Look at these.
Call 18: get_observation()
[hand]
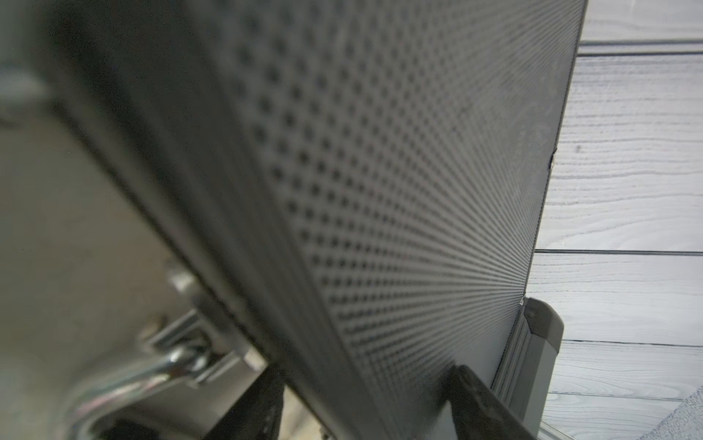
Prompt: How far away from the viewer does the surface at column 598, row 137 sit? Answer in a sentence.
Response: The scene depth at the surface at column 598, row 137 is 22.0 cm.

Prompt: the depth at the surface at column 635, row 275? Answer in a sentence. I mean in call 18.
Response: Looking through the camera, the surface at column 635, row 275 is about 28.3 cm away.

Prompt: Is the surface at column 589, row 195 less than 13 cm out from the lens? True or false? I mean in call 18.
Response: False.

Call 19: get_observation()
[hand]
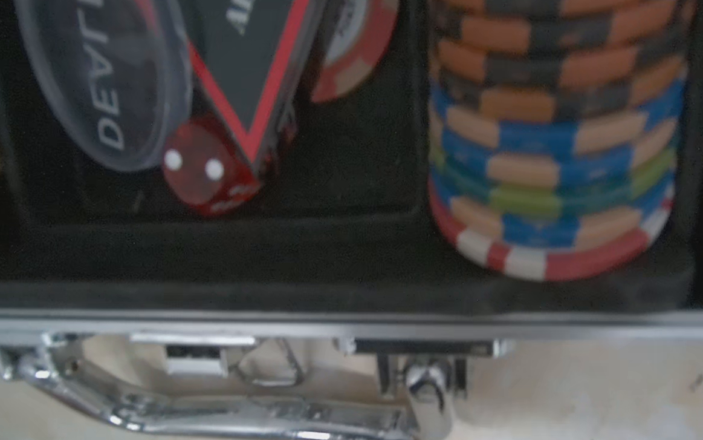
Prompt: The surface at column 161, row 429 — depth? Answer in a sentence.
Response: The distance between the lens and the surface at column 161, row 429 is 11.8 cm.

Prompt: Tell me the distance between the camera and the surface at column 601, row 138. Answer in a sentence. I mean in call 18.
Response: By my estimate, the surface at column 601, row 138 is 22.0 cm from the camera.

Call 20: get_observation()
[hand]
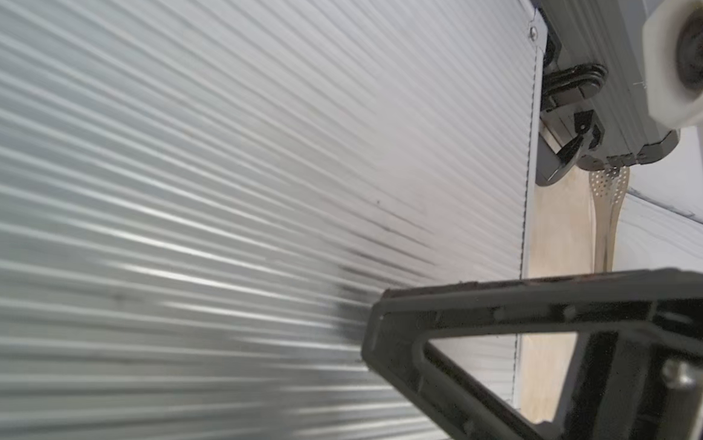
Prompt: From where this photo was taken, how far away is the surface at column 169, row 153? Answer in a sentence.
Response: The camera sees the surface at column 169, row 153 at a depth of 8.2 cm.

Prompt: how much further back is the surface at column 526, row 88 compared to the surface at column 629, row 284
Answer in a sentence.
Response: Seen from the camera, the surface at column 526, row 88 lies further off than the surface at column 629, row 284 by about 13.0 cm.

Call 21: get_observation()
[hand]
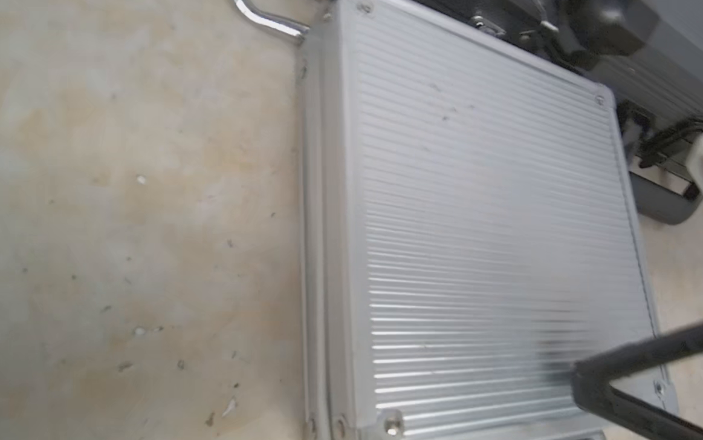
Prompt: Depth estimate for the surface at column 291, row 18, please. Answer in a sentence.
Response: The camera sees the surface at column 291, row 18 at a depth of 24.8 cm.

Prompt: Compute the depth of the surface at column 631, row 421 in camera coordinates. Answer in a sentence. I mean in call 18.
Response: The distance between the camera and the surface at column 631, row 421 comes out to 43.0 cm.

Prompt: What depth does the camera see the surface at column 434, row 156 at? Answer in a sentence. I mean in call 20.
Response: The camera sees the surface at column 434, row 156 at a depth of 14.4 cm.

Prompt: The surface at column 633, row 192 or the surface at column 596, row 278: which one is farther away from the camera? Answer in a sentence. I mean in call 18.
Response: In terms of distance to the camera, between the surface at column 633, row 192 and the surface at column 596, row 278 the larger belongs to the surface at column 596, row 278.

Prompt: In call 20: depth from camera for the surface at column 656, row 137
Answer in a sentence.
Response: The camera sees the surface at column 656, row 137 at a depth of 36.5 cm.

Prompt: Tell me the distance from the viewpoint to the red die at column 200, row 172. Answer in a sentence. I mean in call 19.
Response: The image puts the red die at column 200, row 172 at a depth of 9.2 cm.

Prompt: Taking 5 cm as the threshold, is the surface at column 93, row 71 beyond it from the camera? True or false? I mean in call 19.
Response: True.

